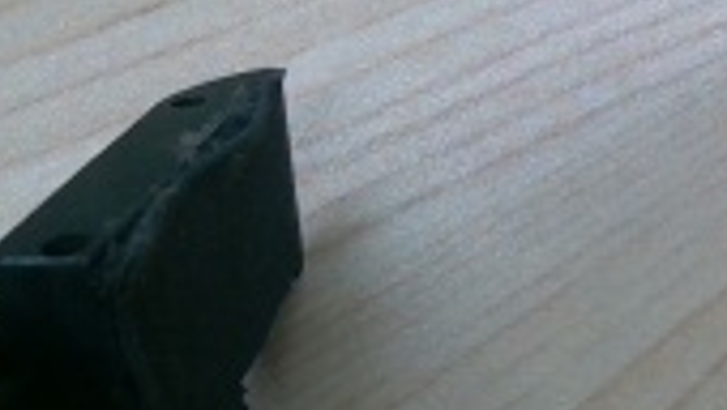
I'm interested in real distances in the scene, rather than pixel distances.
dist point (100, 386) to point (519, 249): 47 millimeters.
point (327, 365) distance from point (280, 164): 23 millimeters.
point (100, 386) depth: 68 millimeters.
